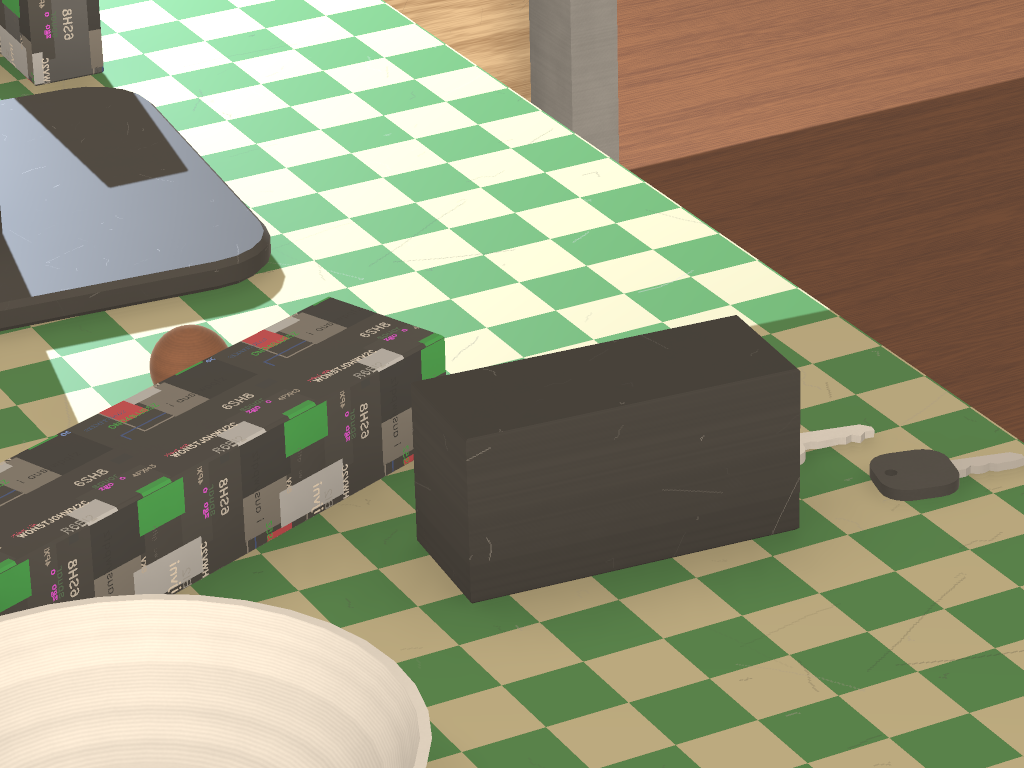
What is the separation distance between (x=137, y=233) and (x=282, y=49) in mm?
193

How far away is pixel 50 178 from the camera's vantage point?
1.40m

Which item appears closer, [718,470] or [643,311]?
[718,470]

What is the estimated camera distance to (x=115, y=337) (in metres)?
1.31

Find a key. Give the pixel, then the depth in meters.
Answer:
[931, 472], 1.204 meters

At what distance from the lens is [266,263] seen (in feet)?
4.44

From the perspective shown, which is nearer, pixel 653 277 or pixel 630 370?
pixel 630 370

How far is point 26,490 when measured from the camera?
1137mm

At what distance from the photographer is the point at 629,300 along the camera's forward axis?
1324 mm

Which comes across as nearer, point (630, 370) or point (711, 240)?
point (630, 370)

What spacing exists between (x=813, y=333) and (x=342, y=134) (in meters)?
0.23

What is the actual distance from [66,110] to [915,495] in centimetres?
40.1

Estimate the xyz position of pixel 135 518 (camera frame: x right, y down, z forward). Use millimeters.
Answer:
(-104, 37, 1133)

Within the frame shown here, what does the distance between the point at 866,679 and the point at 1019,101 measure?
2.58 m

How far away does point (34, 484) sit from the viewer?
1140 mm

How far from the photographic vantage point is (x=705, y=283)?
1335mm

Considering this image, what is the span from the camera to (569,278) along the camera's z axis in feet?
4.40

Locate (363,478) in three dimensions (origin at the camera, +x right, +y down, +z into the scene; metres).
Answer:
(-0.044, 0.028, 1.209)
